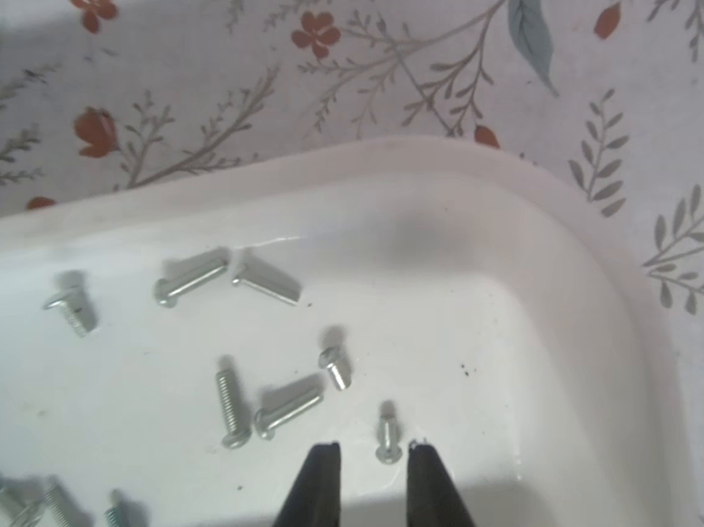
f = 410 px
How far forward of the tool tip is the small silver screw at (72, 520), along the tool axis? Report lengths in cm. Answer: 2.7
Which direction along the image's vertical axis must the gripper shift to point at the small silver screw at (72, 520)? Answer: down
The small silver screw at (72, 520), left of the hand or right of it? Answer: left
